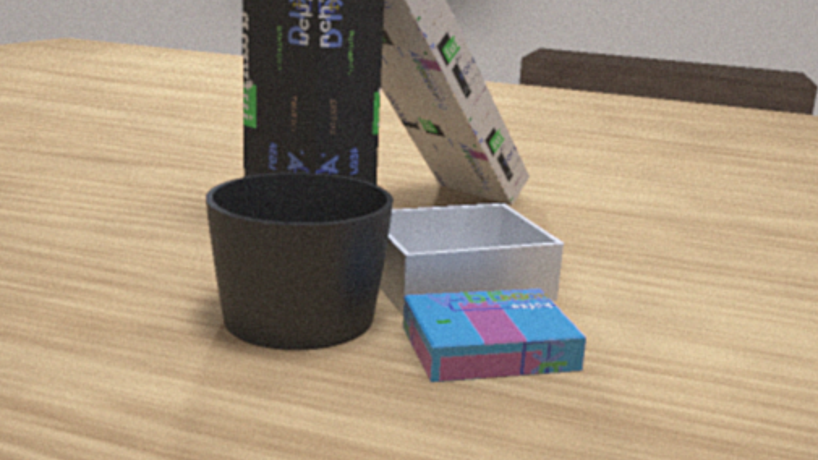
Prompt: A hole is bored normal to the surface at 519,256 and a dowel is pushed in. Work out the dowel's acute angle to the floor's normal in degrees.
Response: roughly 90 deg

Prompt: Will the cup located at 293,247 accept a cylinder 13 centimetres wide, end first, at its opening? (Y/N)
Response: N

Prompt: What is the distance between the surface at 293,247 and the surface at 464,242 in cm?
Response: roughly 13 centimetres

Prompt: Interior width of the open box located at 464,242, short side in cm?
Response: roughly 6 centimetres

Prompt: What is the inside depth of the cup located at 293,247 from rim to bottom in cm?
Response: roughly 5 centimetres

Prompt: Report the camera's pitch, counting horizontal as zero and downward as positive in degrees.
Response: roughly 18 deg

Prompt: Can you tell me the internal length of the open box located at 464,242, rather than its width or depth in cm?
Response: roughly 7 centimetres

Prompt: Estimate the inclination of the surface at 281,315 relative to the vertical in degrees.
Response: roughly 8 deg

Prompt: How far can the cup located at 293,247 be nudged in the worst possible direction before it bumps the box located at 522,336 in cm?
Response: roughly 1 centimetre

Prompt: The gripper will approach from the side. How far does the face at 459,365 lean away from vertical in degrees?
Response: roughly 0 deg

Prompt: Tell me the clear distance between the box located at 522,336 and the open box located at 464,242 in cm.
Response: roughly 1 centimetre

